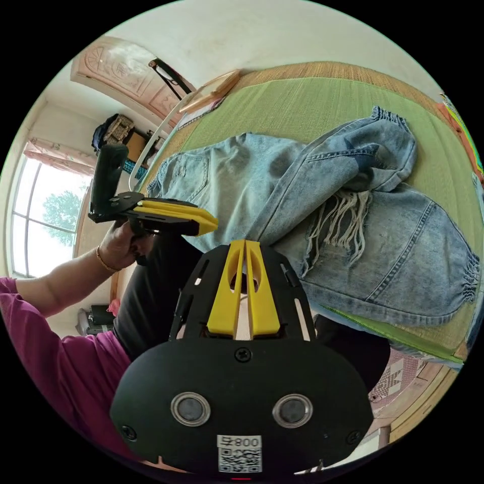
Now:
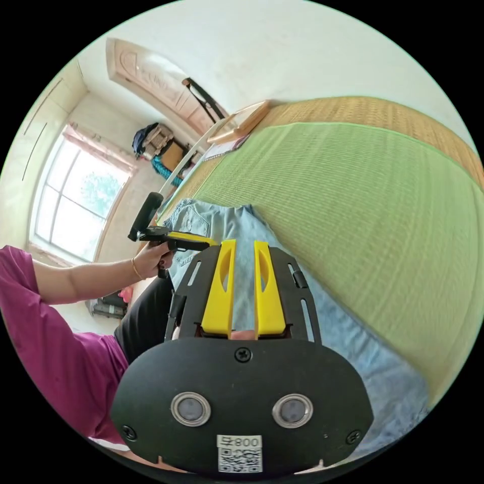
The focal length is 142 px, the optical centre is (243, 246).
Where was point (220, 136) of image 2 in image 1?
[194, 102]
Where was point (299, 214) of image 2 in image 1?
[300, 127]
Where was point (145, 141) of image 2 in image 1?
[106, 135]
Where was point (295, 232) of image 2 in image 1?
[302, 137]
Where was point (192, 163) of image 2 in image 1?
[156, 149]
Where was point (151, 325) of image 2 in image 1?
[156, 289]
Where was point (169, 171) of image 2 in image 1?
[133, 162]
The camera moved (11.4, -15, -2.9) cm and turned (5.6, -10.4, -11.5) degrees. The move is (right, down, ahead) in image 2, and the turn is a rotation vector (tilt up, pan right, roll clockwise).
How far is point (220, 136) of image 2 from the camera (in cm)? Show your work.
In image 1: (194, 102)
Lens distortion: too large to triangulate
Depth by eye ≈ 63.0 cm
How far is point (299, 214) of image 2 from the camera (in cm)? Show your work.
In image 1: (300, 127)
Lens distortion: too large to triangulate
Depth by eye ≈ 26.5 cm
